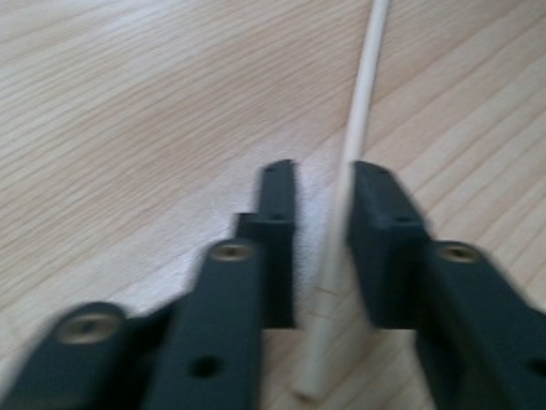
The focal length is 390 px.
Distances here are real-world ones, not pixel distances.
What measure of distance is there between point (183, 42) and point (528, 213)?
0.13 m

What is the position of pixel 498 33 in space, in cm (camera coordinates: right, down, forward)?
(8.5, -6.5, 14.0)

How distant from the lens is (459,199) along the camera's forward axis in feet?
0.39

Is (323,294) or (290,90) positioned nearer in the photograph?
(323,294)

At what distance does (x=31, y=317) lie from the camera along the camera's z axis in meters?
0.11

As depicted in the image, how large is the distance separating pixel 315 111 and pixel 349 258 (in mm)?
52

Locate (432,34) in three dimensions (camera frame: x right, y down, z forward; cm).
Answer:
(5.9, -6.3, 14.0)

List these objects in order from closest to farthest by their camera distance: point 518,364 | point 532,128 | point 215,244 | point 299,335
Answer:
point 518,364 → point 215,244 → point 299,335 → point 532,128

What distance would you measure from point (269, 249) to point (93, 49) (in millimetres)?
107

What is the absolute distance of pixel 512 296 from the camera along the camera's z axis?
59mm

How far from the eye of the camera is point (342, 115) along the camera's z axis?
0.13 m

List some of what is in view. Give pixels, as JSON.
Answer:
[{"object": "stick", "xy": [349, 167]}]

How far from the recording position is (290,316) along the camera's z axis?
0.274ft

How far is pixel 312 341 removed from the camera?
4.12 inches

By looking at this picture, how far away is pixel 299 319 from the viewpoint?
0.11 meters

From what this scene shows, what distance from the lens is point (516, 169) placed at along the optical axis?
0.12 m

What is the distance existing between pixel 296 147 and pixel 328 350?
0.06 metres
